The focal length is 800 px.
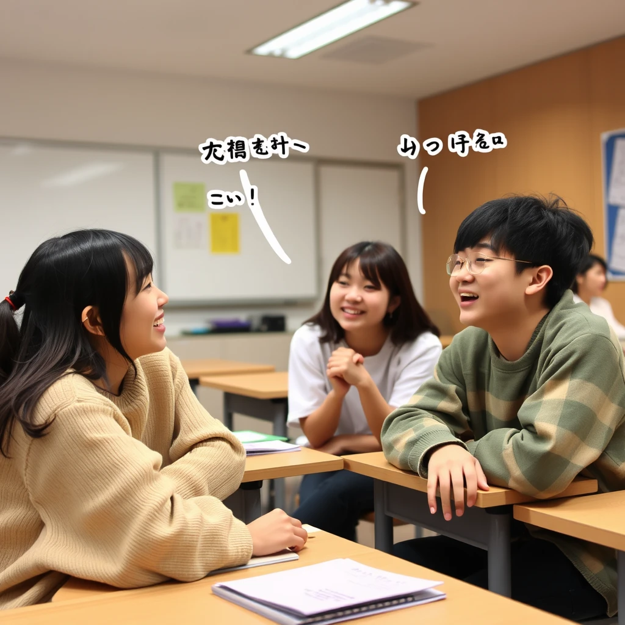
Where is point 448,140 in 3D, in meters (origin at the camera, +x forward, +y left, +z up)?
(6.38, -1.09, 1.37)

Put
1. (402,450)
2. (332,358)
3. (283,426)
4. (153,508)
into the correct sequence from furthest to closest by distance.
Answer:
(283,426) → (332,358) → (402,450) → (153,508)

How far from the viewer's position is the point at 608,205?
5137 millimetres

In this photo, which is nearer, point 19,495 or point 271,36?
point 19,495

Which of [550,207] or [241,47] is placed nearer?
[550,207]

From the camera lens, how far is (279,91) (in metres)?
6.09

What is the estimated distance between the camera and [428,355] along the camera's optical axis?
8.48 ft

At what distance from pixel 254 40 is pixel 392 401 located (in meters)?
3.16

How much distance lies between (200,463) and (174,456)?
12 centimetres

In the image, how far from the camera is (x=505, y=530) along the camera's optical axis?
1.53 metres

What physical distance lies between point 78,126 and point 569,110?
130 inches

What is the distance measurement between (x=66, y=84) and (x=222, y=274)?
1659 mm

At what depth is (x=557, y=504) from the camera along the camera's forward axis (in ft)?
4.89

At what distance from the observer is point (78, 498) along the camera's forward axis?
120cm

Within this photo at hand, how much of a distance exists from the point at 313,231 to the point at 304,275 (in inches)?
13.7

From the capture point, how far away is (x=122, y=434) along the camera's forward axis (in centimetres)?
122

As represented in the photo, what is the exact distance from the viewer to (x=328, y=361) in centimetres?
249

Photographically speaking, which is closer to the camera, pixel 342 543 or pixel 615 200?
pixel 342 543

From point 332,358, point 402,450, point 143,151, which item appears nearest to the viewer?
point 402,450

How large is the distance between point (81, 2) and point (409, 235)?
3.35m

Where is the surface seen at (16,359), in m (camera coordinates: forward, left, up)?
(1.35, 0.50, -0.08)

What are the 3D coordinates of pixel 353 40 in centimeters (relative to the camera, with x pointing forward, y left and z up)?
(499, -26, 170)

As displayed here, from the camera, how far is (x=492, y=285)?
168 cm
